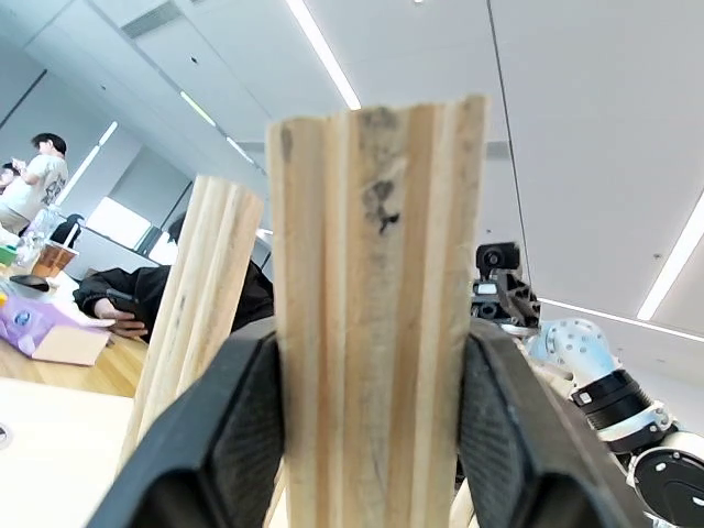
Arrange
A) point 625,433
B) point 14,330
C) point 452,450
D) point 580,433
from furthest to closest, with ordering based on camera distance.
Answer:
point 14,330
point 625,433
point 452,450
point 580,433

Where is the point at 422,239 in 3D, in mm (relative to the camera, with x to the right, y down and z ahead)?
(13, -10, 70)

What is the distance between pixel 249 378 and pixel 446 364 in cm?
4.2

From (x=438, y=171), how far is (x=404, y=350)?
0.038 meters

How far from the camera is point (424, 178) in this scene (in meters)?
0.068

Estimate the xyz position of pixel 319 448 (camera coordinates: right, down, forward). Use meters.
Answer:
(-0.010, 0.038, 0.080)

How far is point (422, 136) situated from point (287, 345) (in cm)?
5.3

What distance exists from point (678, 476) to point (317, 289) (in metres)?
0.354

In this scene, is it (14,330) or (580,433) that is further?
(14,330)

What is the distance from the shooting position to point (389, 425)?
78mm

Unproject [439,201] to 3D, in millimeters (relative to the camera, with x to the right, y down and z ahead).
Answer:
(16, -18, 69)

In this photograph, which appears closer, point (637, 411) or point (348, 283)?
point (348, 283)

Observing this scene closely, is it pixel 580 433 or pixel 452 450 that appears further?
pixel 452 450

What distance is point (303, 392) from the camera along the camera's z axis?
0.255 ft

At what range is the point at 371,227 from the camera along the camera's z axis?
2.74 inches

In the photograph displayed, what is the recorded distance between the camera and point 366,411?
7.7 cm

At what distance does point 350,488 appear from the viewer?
0.082 meters

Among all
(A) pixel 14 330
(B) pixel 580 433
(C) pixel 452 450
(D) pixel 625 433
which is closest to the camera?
(B) pixel 580 433

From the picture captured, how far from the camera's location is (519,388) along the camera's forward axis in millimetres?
61

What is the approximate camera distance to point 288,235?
73 millimetres

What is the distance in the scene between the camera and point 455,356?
7.4 cm

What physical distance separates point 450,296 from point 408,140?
0.109 feet
